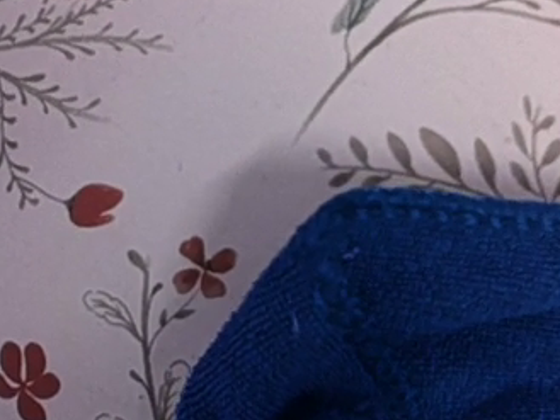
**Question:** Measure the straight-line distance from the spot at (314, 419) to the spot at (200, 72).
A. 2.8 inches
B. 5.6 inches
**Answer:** A. 2.8 inches

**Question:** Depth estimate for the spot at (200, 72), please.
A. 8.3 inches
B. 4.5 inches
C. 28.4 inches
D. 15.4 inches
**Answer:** B. 4.5 inches

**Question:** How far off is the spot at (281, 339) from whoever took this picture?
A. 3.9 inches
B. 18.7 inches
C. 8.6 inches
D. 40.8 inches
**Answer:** A. 3.9 inches

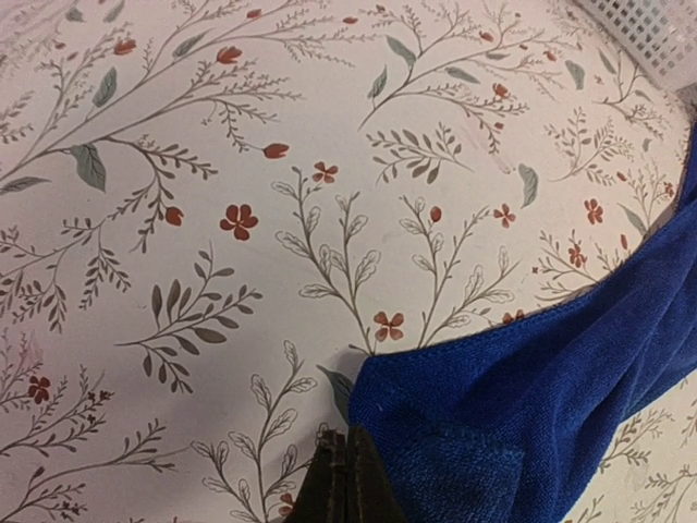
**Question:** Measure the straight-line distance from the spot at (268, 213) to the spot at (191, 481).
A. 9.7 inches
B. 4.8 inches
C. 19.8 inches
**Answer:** B. 4.8 inches

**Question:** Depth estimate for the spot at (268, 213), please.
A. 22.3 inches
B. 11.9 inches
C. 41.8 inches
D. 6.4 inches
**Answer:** D. 6.4 inches

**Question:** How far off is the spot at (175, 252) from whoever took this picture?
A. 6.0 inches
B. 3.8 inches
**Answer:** A. 6.0 inches

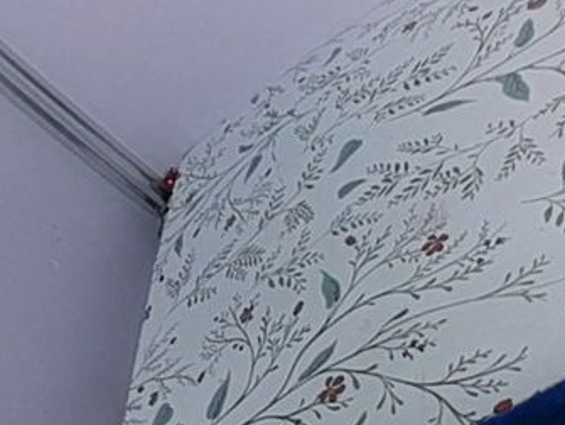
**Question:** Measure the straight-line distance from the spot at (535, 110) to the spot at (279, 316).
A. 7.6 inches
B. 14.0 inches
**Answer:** A. 7.6 inches

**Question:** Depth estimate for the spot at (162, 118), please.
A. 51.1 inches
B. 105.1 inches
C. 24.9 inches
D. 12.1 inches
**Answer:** C. 24.9 inches

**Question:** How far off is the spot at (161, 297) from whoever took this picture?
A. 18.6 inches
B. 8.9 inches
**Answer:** A. 18.6 inches

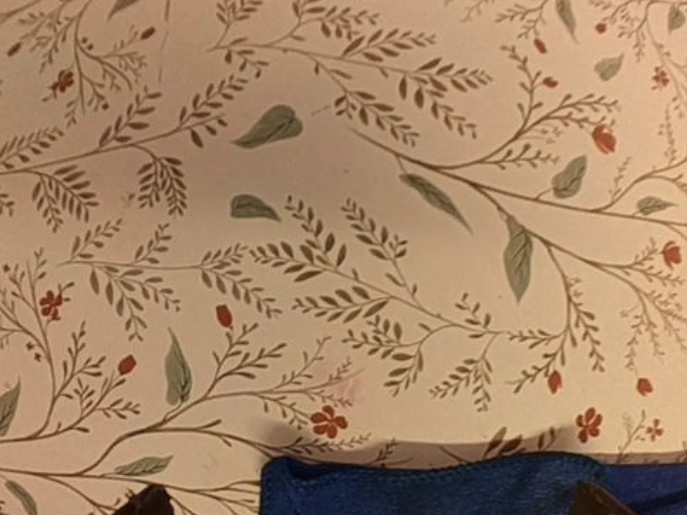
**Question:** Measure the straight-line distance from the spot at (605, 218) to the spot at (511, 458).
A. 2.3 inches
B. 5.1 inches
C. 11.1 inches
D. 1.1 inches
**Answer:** B. 5.1 inches

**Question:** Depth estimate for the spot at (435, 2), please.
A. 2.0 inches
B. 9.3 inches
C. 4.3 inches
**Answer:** B. 9.3 inches

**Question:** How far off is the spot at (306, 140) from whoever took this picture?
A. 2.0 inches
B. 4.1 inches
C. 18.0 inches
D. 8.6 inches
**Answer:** D. 8.6 inches

